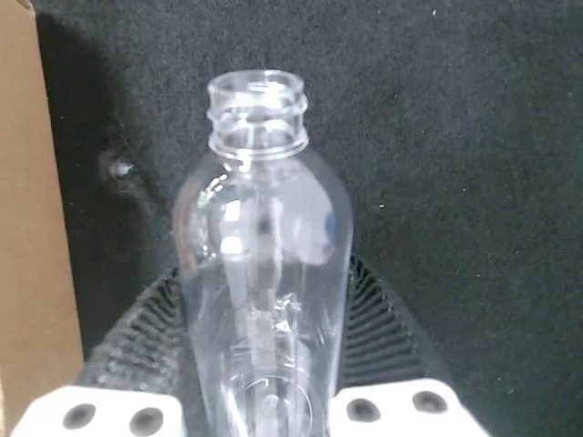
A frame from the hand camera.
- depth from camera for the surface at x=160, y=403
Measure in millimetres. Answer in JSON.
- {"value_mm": 77}
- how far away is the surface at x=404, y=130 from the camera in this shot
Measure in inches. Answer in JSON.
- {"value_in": 6.4}
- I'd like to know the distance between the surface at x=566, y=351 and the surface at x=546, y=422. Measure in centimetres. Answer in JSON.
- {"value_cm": 2.9}
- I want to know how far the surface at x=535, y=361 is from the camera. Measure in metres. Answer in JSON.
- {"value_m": 0.161}
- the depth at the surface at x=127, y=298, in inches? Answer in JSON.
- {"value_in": 6.5}
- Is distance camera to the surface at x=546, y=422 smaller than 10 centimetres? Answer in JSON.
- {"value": false}
